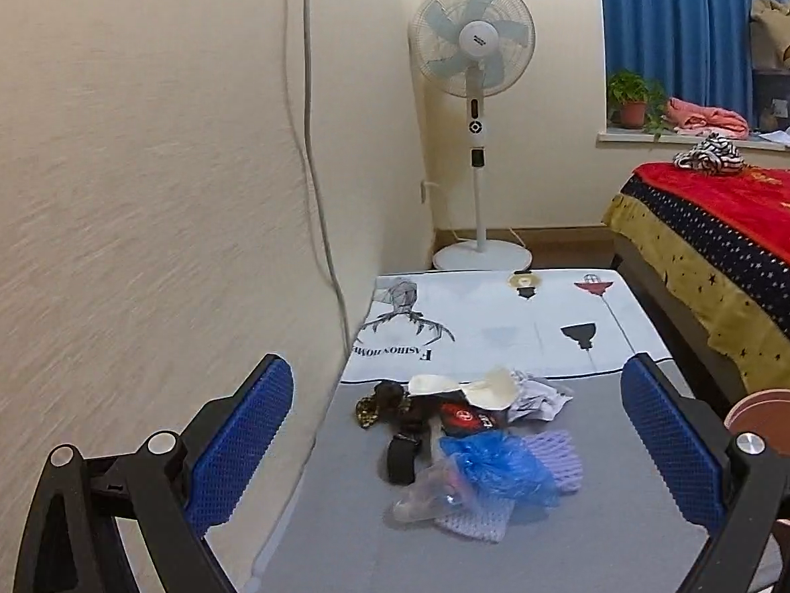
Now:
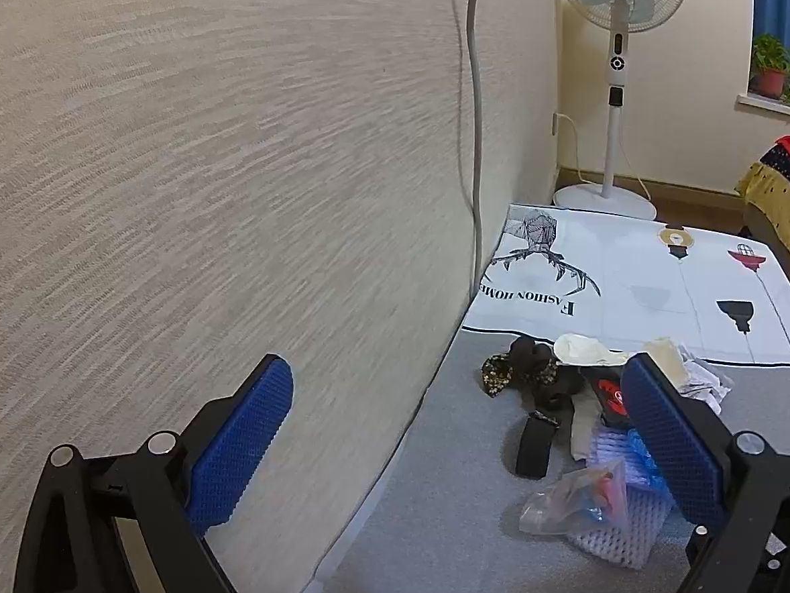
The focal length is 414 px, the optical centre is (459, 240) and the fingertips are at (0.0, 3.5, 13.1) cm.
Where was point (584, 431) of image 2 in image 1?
[439, 444]
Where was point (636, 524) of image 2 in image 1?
[487, 505]
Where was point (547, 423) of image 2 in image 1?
[407, 441]
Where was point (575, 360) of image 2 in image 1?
[423, 392]
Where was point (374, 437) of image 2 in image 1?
[279, 468]
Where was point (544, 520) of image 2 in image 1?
[410, 509]
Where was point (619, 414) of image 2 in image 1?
[462, 426]
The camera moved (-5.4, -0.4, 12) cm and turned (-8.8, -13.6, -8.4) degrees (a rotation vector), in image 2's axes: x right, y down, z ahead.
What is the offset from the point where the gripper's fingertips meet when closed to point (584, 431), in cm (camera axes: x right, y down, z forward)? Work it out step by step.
Match in image 1: (439, 444)
Lens distortion: too large to triangulate
Depth ≈ 31.1 cm
Right of the camera ≈ 10.5 cm
Down from the camera ≈ 16.1 cm
Offset = (right, down, depth) - fingertips = (10.5, 16.1, 31.1) - (0.0, 3.5, 13.1) = (10.5, 12.6, 18.0) cm
Between the fingers? no
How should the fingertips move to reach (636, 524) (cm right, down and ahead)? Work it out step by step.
Match in image 1: (487, 505)
Lens distortion: too large to triangulate
Depth ≈ 22.7 cm
Right of the camera ≈ 12.8 cm
Down from the camera ≈ 20.5 cm
Offset = (right, down, depth) - fingertips = (12.8, 20.5, 22.7) - (0.0, 3.5, 13.1) = (12.8, 17.0, 9.6) cm
Between the fingers? no
